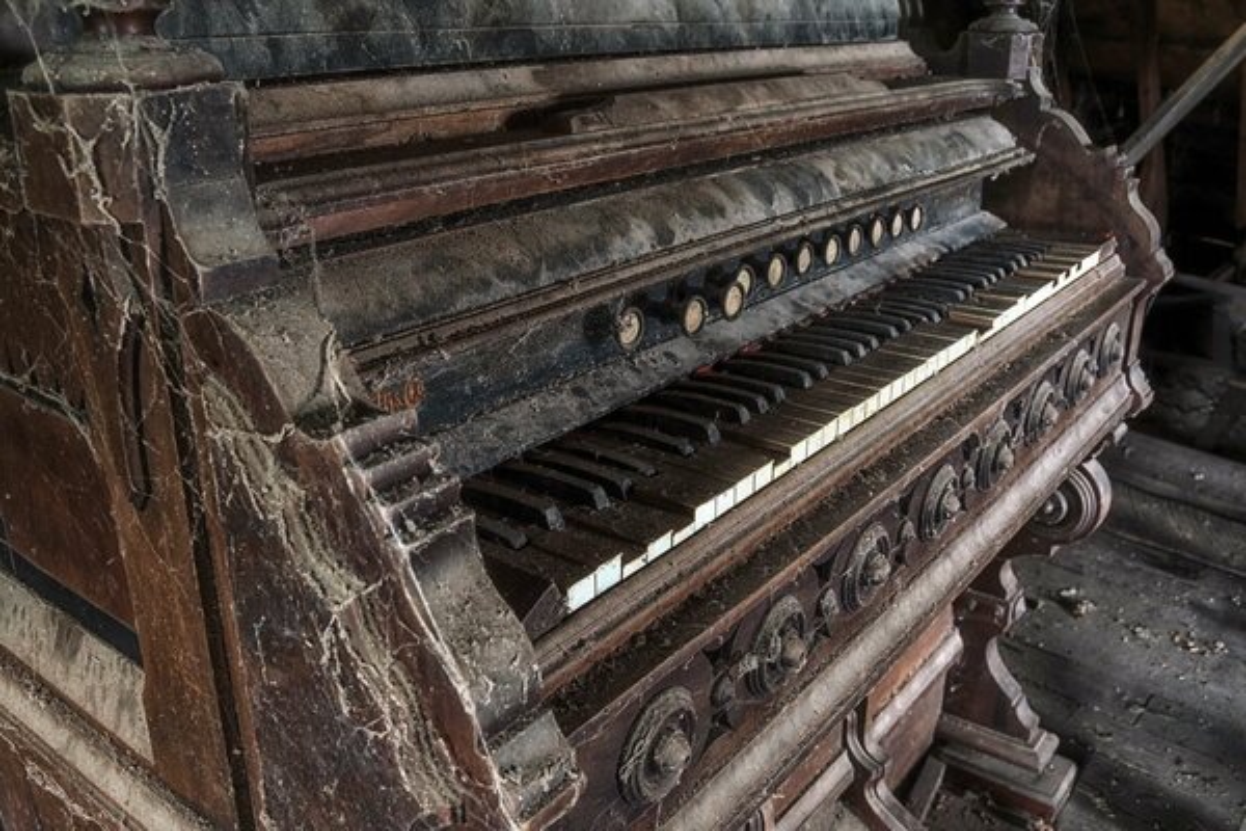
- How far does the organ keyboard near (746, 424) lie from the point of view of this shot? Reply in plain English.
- Close to 1.34 m.
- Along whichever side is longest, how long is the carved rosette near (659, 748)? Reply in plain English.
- Roughly 0.09 m at its longest.
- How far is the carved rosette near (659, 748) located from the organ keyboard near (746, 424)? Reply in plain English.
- That's roughly 0.29 m.
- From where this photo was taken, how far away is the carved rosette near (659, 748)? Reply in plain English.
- Its depth is about 1.16 m.
